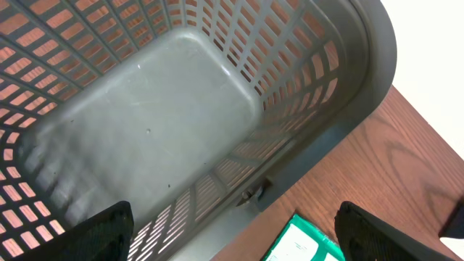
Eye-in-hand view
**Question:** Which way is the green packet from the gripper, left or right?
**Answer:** right

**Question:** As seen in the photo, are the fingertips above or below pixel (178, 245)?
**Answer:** above

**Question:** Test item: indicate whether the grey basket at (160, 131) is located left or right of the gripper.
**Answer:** left

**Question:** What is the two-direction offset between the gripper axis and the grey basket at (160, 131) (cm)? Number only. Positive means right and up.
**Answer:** -12.6, -10.8

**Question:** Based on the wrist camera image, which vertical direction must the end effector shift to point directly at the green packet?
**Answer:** down

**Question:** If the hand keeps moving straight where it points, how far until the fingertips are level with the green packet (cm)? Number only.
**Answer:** 20.9

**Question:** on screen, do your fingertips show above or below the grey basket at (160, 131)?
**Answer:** below

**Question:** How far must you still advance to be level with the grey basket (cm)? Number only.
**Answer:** 29.3

